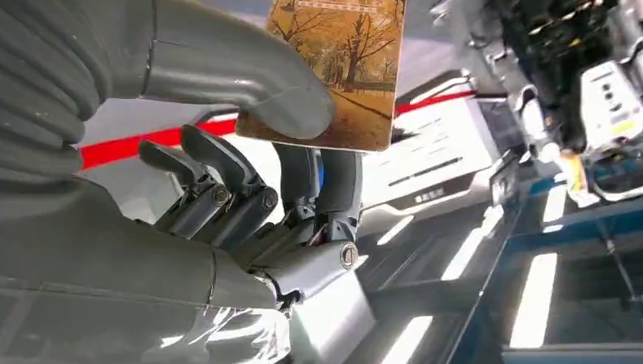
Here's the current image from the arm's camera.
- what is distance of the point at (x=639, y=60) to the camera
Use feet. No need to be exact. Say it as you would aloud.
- Five feet
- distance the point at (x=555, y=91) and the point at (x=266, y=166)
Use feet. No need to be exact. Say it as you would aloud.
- Eight feet
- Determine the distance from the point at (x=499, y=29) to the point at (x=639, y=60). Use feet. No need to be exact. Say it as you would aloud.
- Two feet
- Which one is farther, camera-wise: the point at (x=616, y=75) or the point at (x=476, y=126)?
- The point at (x=476, y=126)
